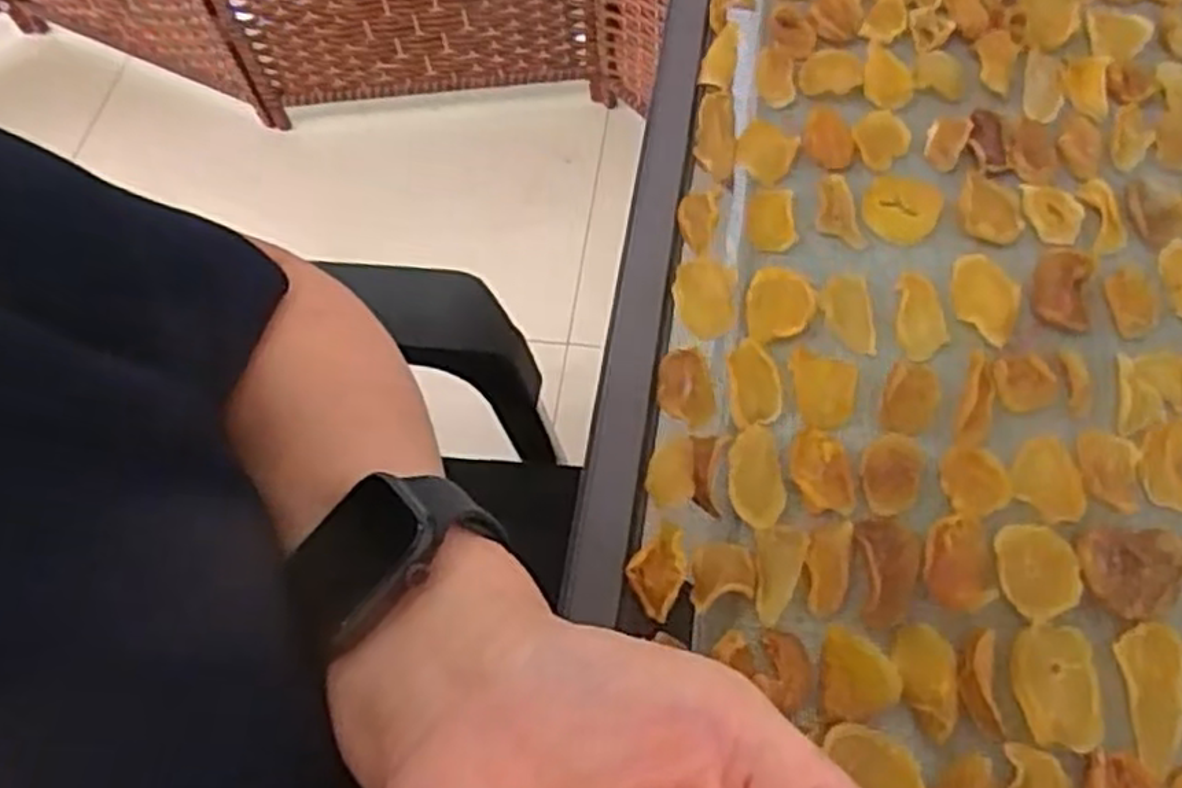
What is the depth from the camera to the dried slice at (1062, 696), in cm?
27.0
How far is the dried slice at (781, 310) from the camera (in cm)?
34.1
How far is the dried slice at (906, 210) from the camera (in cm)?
36.5
